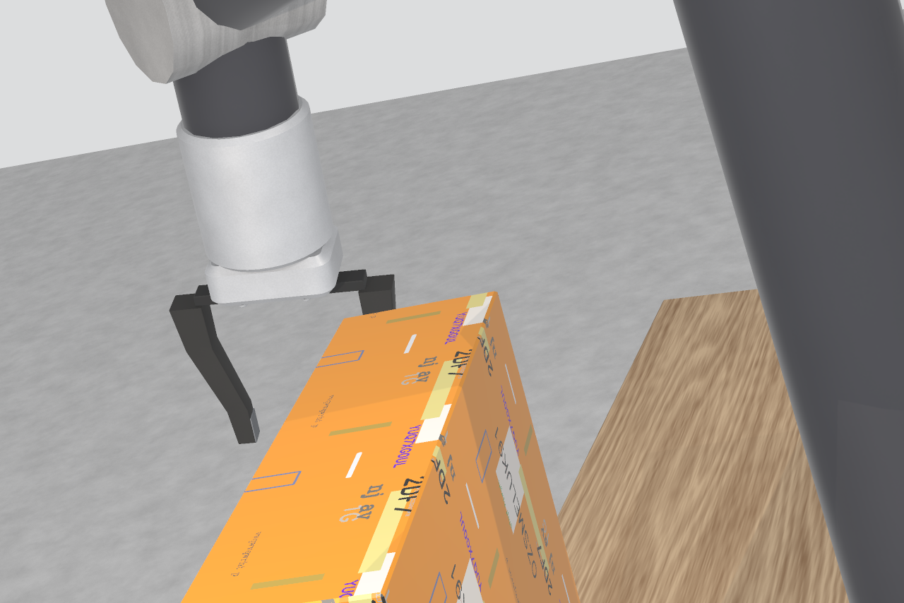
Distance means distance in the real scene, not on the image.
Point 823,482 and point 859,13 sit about 13.9 centimeters from each other.
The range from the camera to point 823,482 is 48.7 centimeters.
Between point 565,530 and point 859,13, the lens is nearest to point 859,13.
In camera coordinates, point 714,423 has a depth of 105.4 centimeters.
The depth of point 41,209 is 530.6 centimeters.
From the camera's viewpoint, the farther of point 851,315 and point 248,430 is point 248,430.
